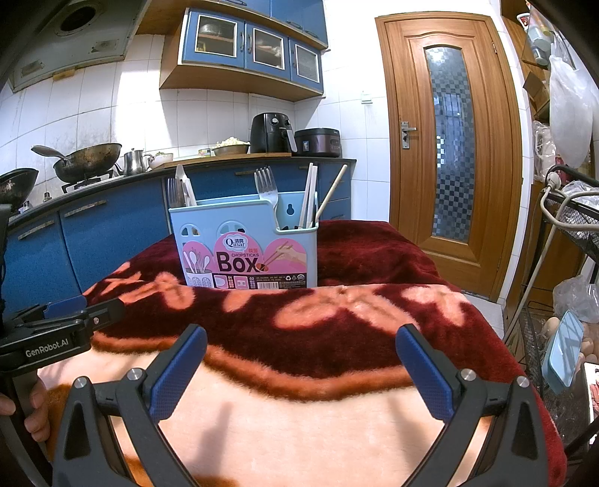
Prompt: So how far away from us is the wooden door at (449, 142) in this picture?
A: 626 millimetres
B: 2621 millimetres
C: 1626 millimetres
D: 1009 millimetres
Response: D

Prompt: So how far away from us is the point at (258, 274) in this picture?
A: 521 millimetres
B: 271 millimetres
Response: B

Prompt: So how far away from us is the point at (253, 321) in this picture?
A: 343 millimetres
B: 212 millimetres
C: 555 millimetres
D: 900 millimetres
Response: B

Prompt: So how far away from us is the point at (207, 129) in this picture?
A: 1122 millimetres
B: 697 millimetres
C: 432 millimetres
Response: A

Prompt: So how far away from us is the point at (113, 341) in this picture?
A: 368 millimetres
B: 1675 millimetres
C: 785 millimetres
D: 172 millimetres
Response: D

